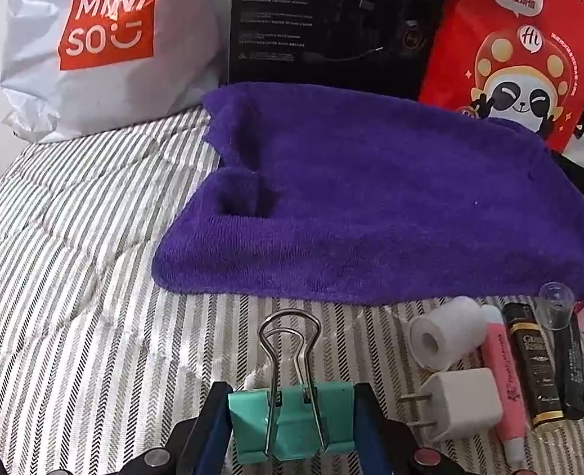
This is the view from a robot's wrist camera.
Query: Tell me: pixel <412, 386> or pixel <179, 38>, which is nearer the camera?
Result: Pixel <412, 386>.
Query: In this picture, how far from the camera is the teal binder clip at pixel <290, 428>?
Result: 98 millimeters.
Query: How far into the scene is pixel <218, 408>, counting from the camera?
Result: 92 millimeters.
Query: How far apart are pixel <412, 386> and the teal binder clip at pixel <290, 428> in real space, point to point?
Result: 74 millimeters.
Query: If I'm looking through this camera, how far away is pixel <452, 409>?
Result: 112 millimeters.
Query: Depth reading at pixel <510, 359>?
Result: 145 millimeters.
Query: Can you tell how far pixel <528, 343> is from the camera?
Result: 155 millimeters.
